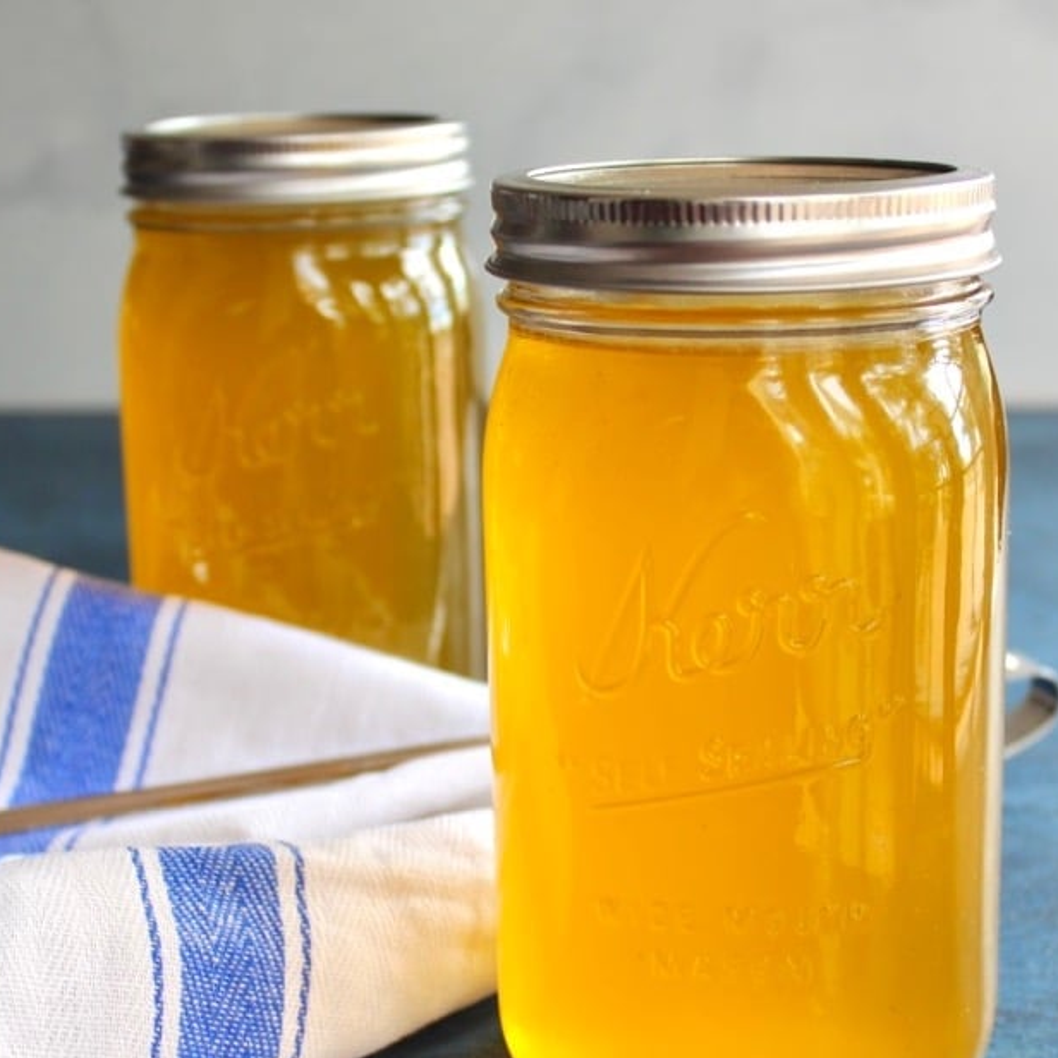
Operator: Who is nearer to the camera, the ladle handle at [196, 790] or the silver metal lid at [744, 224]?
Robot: silver metal lid
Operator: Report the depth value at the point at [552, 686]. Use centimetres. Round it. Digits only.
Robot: 60
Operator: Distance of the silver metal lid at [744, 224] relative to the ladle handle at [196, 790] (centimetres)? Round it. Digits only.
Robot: 23
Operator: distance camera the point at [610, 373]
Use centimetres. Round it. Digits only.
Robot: 59
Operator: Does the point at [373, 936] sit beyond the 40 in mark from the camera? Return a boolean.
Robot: False
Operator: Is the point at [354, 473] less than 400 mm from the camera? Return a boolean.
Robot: False
